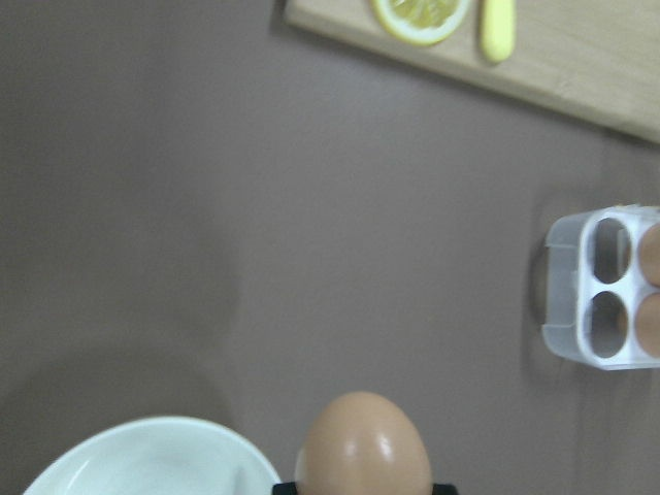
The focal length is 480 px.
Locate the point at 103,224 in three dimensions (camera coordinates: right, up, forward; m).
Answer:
(-0.111, 0.013, 0.235)

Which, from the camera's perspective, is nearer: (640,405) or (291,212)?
(291,212)

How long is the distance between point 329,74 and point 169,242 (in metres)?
0.130

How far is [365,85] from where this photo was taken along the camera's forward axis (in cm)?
28.3

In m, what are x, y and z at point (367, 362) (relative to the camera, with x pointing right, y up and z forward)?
(0.022, -0.066, 0.281)

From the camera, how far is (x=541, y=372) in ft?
1.071

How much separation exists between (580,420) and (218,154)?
302 millimetres

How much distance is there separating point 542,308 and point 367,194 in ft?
0.491

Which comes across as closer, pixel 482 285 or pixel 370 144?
pixel 370 144

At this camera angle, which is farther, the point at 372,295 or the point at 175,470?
the point at 372,295

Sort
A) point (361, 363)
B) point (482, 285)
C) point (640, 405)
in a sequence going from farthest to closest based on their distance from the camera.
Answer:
1. point (640, 405)
2. point (482, 285)
3. point (361, 363)

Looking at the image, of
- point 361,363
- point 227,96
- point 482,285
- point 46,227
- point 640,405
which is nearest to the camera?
point 46,227

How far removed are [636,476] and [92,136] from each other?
1.406ft

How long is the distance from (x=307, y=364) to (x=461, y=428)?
0.113 meters

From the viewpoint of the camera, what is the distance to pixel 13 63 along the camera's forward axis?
22.3cm

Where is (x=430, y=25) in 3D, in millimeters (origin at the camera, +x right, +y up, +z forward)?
(57, 127, 271)

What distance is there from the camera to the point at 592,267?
304 mm

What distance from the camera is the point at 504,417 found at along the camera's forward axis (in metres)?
0.315

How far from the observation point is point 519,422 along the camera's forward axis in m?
0.319

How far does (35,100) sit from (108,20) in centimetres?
5.4

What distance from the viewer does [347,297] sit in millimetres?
278

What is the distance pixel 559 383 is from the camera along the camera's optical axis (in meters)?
0.332

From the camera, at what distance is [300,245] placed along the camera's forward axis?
10.58 inches
